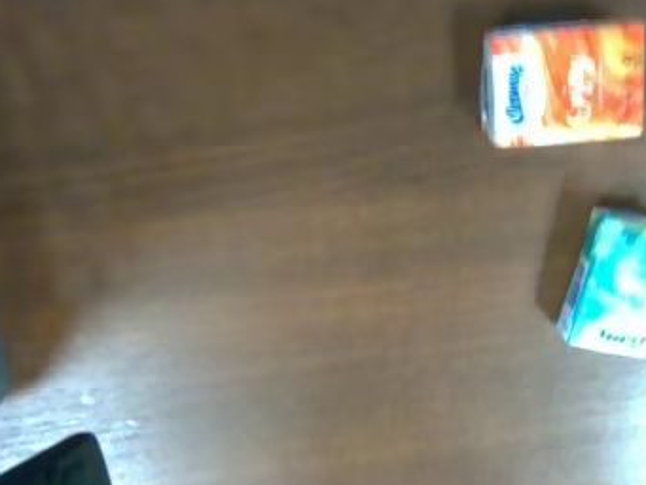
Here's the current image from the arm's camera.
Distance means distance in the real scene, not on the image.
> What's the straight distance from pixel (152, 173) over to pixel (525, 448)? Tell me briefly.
Close to 272 mm.
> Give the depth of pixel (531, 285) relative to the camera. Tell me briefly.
About 339 mm.
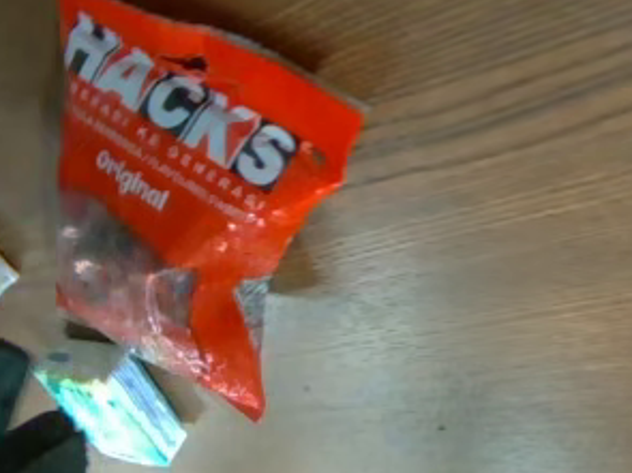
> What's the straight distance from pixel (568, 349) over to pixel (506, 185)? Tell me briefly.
Close to 80 mm.
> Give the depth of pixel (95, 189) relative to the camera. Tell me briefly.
About 246 mm.
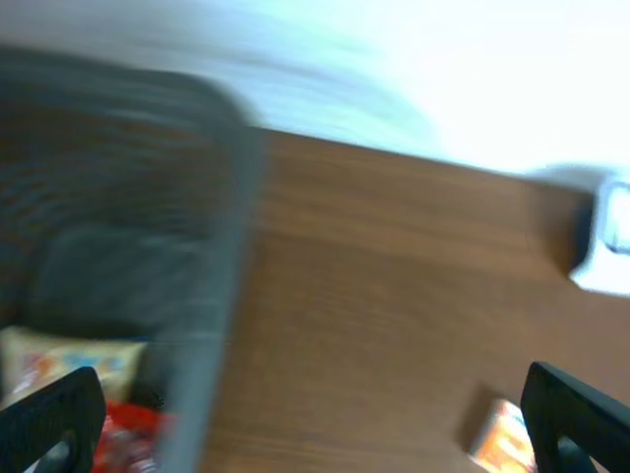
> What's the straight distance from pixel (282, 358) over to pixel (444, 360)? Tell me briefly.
Close to 194 mm.
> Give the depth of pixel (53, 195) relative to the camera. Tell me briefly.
About 454 mm.
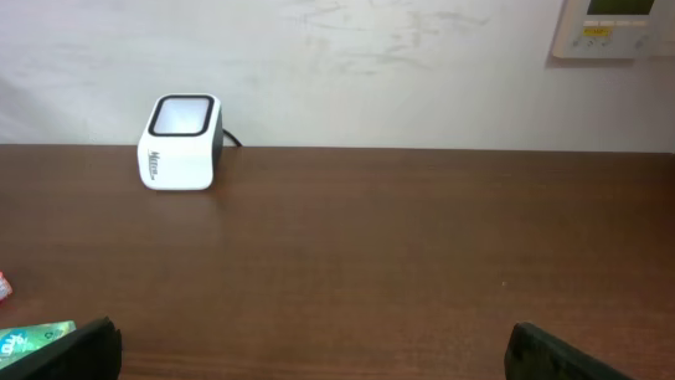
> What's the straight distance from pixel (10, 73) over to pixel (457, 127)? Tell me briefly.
Close to 662 mm.
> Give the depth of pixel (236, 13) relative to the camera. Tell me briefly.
About 527 mm.
